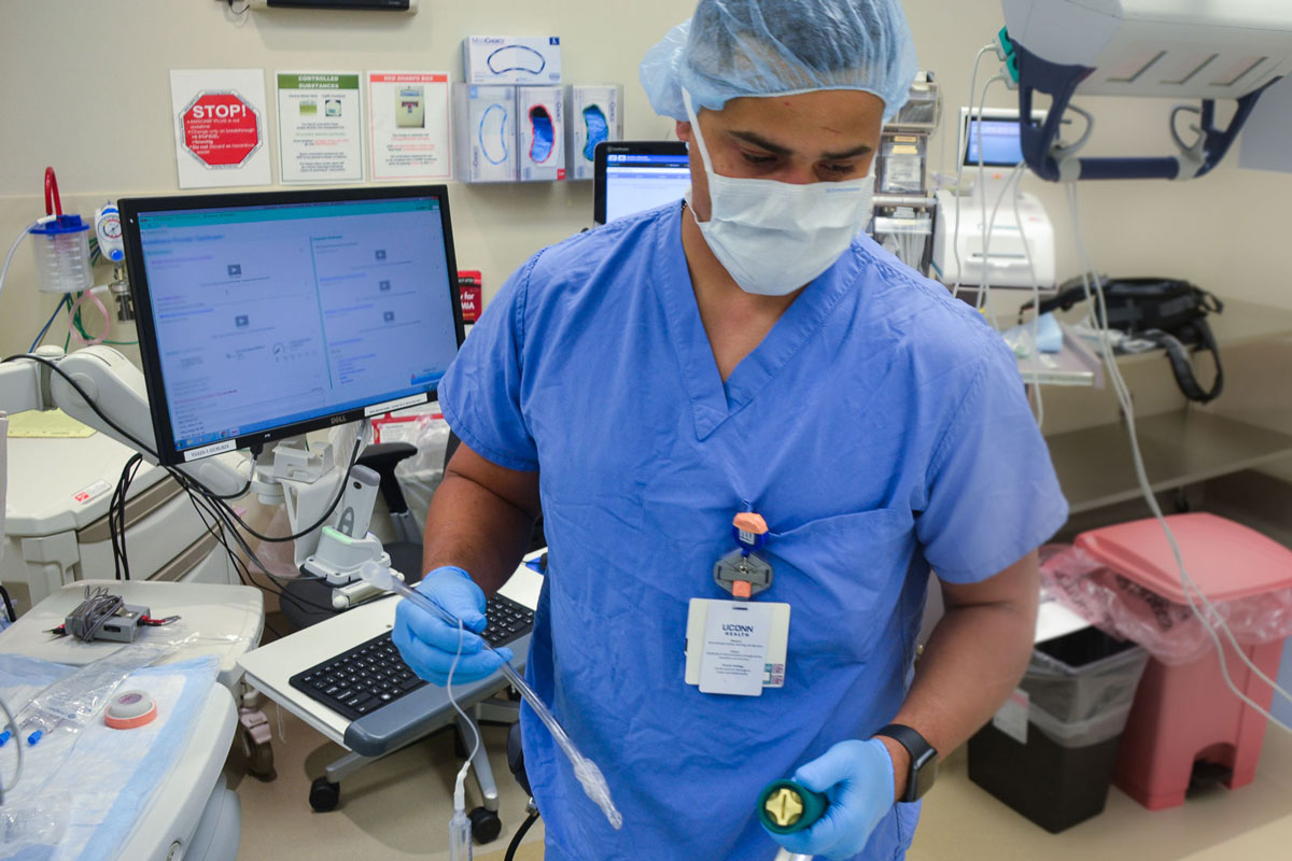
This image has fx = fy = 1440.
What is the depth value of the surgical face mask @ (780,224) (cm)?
145.6 cm
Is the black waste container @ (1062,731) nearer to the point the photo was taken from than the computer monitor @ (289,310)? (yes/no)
No
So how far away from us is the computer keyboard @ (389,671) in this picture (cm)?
197.9 cm
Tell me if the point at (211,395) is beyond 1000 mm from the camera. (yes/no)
Yes
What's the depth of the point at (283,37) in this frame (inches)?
111.7 in
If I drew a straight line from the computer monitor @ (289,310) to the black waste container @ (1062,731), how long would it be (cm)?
156.4 cm
